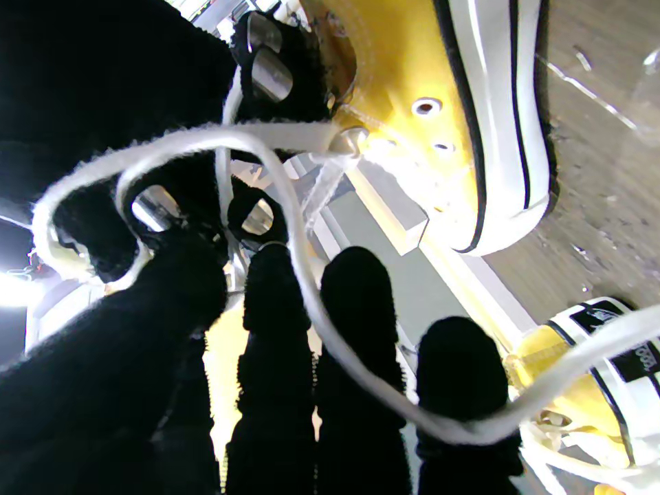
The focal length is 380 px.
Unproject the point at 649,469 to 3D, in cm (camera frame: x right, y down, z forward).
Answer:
(16.9, 11.9, 21.3)

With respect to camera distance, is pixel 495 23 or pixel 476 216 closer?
pixel 495 23

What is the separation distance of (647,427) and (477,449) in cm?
17.2

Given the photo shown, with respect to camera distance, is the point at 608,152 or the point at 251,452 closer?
the point at 251,452

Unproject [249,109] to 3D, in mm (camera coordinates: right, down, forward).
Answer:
(-26, -44, 121)

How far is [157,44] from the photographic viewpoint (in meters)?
0.14

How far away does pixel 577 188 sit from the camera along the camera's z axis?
17.6cm

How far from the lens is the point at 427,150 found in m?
0.15

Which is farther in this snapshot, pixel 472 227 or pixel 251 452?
pixel 472 227

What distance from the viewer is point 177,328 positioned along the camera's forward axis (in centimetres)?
6.8

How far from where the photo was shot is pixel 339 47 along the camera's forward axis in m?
0.12

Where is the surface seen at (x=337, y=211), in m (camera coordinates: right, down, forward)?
(0.010, -0.064, 0.696)

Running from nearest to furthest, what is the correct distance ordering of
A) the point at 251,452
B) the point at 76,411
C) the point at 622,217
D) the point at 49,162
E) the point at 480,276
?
1. the point at 76,411
2. the point at 251,452
3. the point at 49,162
4. the point at 622,217
5. the point at 480,276

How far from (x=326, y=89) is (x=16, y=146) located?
0.337ft

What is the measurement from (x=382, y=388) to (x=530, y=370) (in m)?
0.17

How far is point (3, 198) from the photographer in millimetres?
106

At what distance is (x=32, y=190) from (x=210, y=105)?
0.07 m

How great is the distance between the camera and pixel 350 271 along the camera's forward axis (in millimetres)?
97

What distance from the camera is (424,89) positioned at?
12.4 cm

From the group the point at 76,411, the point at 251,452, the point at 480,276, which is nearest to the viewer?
the point at 76,411

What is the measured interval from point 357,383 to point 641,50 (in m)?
0.11

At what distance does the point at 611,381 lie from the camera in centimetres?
19.1

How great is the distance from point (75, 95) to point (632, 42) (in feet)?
0.54
